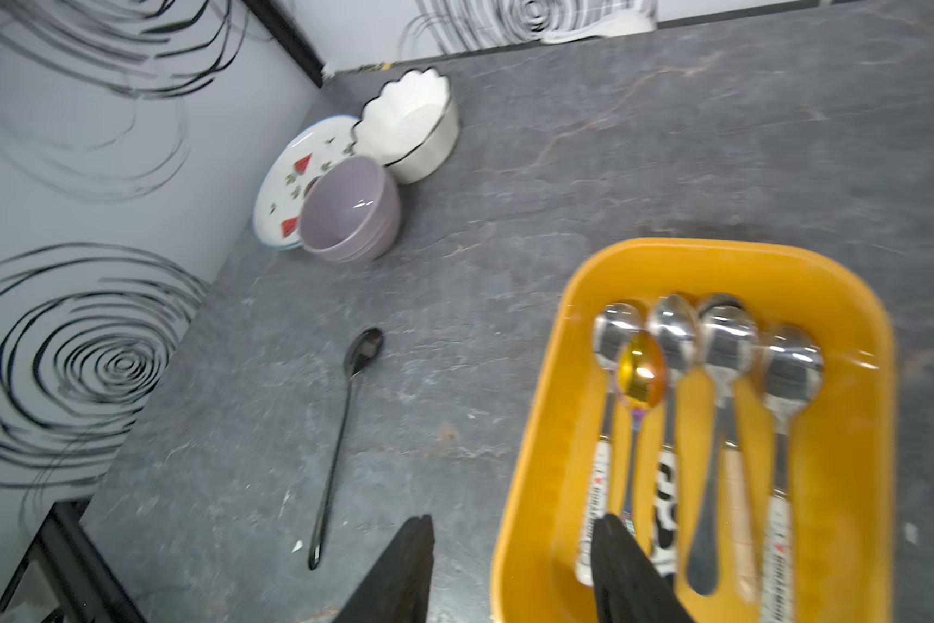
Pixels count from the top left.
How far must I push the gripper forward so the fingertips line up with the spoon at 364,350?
267 millimetres
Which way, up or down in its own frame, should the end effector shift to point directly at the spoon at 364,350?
down
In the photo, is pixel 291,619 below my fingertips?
yes
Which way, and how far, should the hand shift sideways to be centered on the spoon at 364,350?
left by 157 millimetres
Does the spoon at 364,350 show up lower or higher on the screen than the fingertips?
higher
